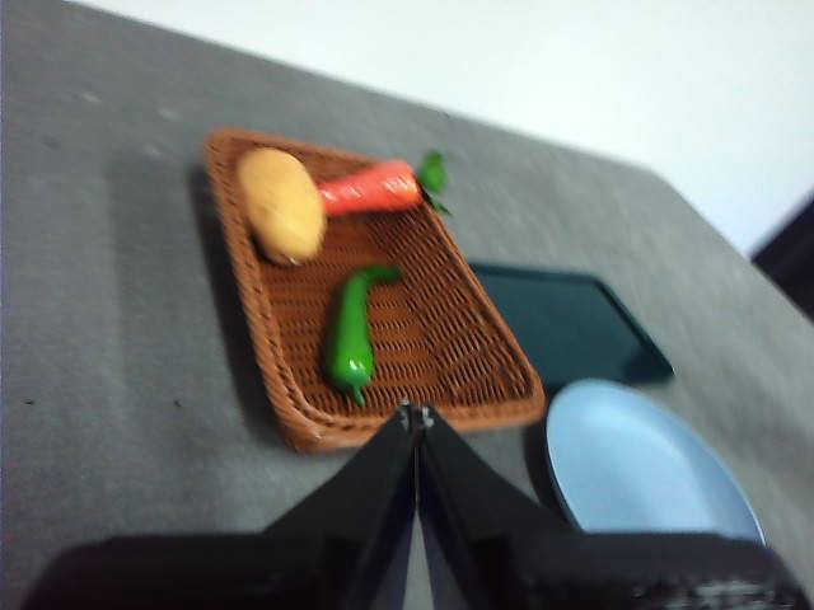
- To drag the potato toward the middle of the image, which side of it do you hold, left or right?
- right
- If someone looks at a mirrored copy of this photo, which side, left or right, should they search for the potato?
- right
